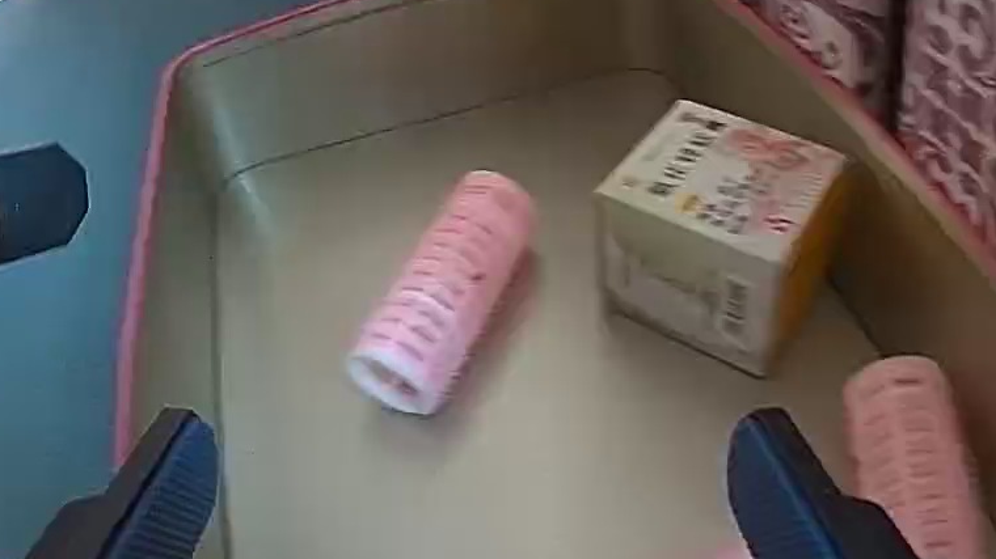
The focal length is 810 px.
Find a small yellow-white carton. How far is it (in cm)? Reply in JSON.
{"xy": [717, 250], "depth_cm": 17.7}
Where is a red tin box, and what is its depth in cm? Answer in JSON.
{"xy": [153, 309], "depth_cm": 18.1}
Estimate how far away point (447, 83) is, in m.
0.296
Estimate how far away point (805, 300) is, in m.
0.194
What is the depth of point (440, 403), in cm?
21.1
